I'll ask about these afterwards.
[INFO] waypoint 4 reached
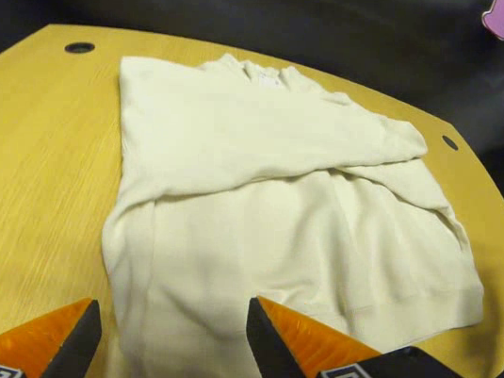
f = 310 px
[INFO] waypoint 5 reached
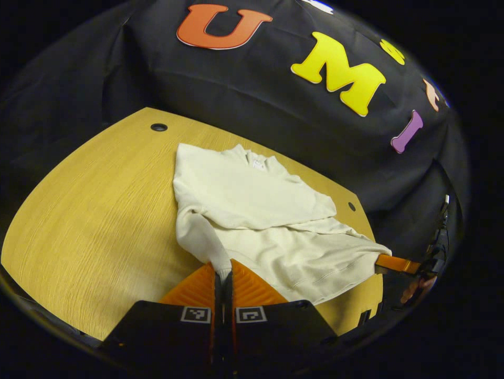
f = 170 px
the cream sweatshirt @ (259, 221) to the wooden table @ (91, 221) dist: 299 mm
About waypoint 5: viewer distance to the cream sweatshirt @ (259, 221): 310 mm
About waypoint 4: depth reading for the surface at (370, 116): 440 mm
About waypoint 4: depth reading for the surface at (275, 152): 287 mm
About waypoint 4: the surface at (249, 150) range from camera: 280 mm
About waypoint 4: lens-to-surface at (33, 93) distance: 273 mm
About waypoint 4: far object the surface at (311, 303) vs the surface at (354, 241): the surface at (354, 241)
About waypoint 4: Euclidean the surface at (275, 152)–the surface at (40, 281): 234 mm
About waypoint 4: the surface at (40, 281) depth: 149 mm
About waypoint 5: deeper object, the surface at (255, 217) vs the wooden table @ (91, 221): the surface at (255, 217)
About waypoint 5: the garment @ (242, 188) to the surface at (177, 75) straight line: 490 mm
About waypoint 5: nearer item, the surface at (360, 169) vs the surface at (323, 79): the surface at (323, 79)
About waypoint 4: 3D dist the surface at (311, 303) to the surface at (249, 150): 161 mm
